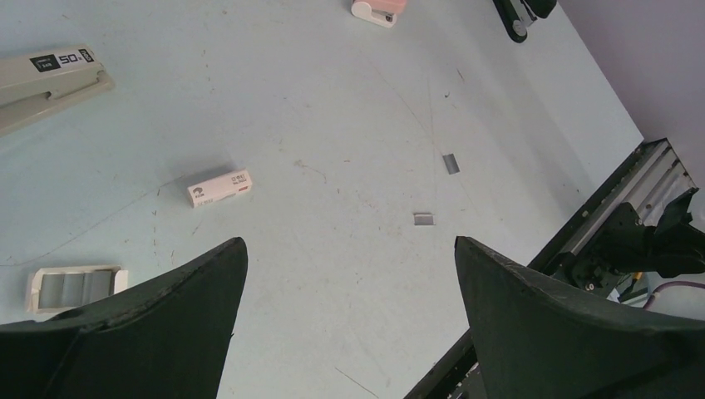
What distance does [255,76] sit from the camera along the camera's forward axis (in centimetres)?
38.8

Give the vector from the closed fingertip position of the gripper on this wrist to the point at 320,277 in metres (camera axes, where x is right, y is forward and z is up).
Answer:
(-0.033, 0.217, -0.060)

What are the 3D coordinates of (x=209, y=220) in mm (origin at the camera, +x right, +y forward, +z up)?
(-137, 337, -19)

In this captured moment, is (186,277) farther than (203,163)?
No

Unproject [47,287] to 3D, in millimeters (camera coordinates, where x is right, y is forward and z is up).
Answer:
(-239, 276, -67)

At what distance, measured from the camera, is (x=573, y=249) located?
1.678 feet

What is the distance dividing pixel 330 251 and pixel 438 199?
0.513 feet

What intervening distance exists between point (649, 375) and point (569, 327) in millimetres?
16

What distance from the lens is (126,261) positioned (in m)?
0.304

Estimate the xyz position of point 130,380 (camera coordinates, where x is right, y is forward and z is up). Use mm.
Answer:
(-45, 71, -36)

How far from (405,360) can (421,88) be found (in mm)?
335

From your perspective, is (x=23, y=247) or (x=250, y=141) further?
(x=250, y=141)

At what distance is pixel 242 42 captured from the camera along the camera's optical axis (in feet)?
1.283

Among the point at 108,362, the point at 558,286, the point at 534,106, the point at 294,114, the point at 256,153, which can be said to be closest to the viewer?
the point at 108,362

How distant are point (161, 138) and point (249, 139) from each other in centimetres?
8.2

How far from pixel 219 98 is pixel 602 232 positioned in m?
0.562

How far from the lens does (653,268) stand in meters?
0.469

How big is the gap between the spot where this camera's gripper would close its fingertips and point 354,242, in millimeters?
241

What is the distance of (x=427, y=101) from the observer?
47.3 cm

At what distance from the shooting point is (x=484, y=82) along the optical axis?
52.4 centimetres

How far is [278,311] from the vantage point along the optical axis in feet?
1.123

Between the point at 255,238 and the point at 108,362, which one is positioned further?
the point at 255,238

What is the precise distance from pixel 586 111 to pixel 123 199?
0.684 meters

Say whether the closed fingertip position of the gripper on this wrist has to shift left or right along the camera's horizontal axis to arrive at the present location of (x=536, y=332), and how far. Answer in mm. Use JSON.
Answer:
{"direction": "right", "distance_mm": 44}

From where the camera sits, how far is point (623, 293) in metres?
0.535

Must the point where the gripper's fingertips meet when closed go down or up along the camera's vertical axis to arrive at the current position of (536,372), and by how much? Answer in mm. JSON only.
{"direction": "down", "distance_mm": 23}

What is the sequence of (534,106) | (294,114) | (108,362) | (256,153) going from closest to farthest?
(108,362) → (256,153) → (294,114) → (534,106)
